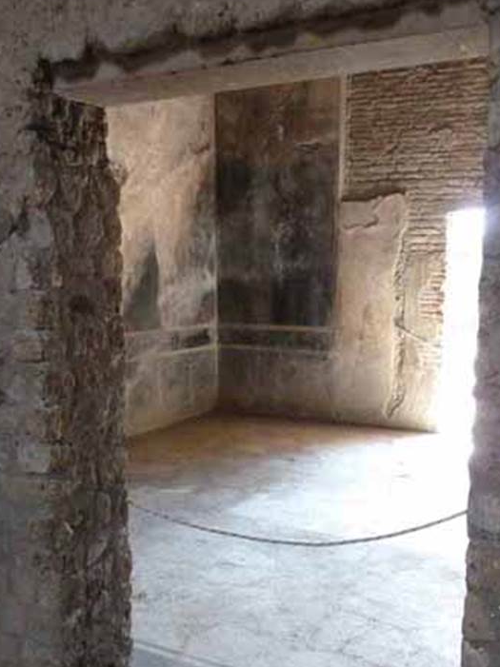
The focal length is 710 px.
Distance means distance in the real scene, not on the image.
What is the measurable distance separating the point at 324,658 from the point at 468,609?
126 cm

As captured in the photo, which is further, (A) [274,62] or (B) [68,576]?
(B) [68,576]

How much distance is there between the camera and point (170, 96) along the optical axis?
1.90 m

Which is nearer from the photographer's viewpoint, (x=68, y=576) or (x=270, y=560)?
(x=68, y=576)

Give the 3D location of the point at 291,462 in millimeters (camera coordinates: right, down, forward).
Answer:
(316, 975, 5267)

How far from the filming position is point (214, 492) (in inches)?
176

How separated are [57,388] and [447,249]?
4980mm

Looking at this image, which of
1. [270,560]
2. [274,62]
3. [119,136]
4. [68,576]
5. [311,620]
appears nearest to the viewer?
[274,62]

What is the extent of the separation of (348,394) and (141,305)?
210cm

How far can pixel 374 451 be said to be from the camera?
5668mm

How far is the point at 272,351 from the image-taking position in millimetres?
7049

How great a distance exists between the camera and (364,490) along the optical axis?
4573 mm

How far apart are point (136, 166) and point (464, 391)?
3.49m

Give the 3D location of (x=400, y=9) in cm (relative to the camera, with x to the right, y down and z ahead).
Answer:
(28, -61, 137)

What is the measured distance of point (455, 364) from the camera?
20.8 feet

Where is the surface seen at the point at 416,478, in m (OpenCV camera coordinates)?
(1.17, 1.01, 4.88)

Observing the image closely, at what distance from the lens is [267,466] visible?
16.9 feet

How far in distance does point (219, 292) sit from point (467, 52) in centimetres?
579

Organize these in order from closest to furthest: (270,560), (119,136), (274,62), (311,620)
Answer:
(274,62) < (311,620) < (270,560) < (119,136)

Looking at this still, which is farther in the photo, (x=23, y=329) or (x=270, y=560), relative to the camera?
(x=270, y=560)

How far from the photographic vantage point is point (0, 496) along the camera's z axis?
76.8 inches

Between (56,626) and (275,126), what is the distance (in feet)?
19.0

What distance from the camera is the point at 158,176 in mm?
6432
